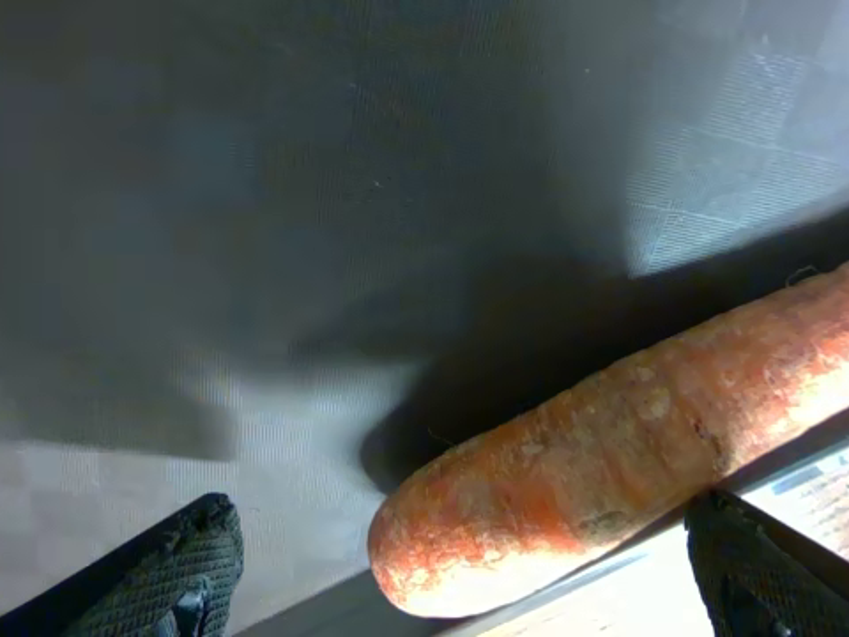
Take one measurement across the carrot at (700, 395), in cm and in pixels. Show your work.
True span ≈ 2.2 cm
Edge pixels: (671, 339), (738, 467)
Span in the image = √((738 − 671)² + (467 − 339)²) = 144 px
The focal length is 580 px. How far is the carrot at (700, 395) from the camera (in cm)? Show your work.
Depth = focal length × true span ÷ span in the image = 580 × 2.2 ÷ 144 = 8.9 cm
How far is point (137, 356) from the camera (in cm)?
9.7
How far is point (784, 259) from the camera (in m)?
0.098
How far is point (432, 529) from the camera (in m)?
0.088
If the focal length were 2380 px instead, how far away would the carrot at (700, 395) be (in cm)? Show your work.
Depth = focal length × true span ÷ span in the image = 2380 × 2.2 ÷ 144 = 36.4 cm
